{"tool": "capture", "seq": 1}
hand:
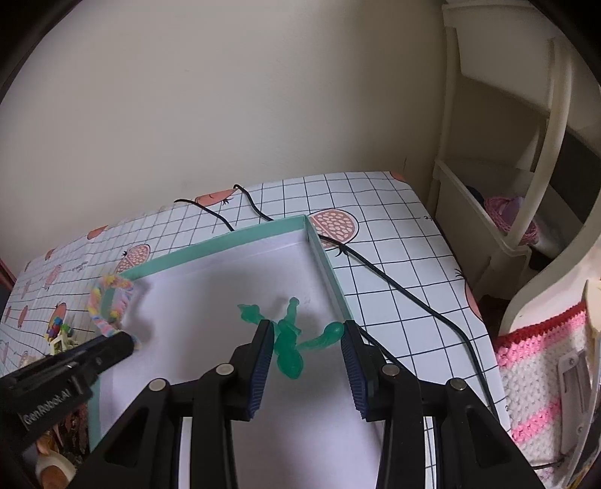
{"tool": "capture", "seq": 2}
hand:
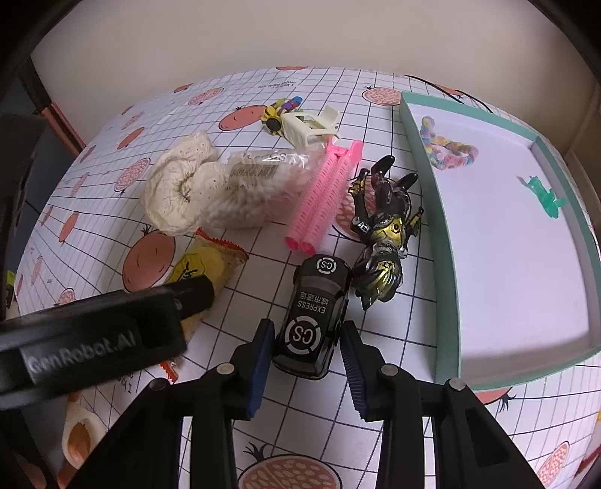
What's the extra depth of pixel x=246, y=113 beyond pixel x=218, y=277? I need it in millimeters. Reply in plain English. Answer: Measured from the camera, pixel x=246, y=113 sits behind pixel x=218, y=277 by 117 millimetres.
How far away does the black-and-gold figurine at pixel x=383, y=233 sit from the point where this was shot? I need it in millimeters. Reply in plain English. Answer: The black-and-gold figurine at pixel x=383, y=233 is at a depth of 126 millimetres.
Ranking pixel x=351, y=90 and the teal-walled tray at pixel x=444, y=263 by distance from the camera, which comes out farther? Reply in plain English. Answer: Between the teal-walled tray at pixel x=444, y=263 and pixel x=351, y=90, the one that lies farther from the camera is pixel x=351, y=90.
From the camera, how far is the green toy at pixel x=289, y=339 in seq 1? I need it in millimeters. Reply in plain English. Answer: The estimated depth of the green toy at pixel x=289, y=339 in seq 1 from the camera is 131 millimetres.
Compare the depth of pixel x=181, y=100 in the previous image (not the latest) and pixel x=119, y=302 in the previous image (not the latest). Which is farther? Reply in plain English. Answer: Of the two, pixel x=181, y=100 in the previous image (not the latest) and pixel x=119, y=302 in the previous image (not the latest), the farther is pixel x=181, y=100 in the previous image (not the latest).
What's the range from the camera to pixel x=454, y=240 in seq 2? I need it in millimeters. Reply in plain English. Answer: The scene depth at pixel x=454, y=240 in seq 2 is 145 millimetres.
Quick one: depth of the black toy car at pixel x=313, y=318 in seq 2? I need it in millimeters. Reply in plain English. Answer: Relative to the camera, the black toy car at pixel x=313, y=318 in seq 2 sits at a depth of 105 millimetres.
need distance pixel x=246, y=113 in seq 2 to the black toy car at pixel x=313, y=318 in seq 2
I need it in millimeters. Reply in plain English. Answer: Pixel x=246, y=113 in seq 2 and the black toy car at pixel x=313, y=318 in seq 2 are 286 millimetres apart.
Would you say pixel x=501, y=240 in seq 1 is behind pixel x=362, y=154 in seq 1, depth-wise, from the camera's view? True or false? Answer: False
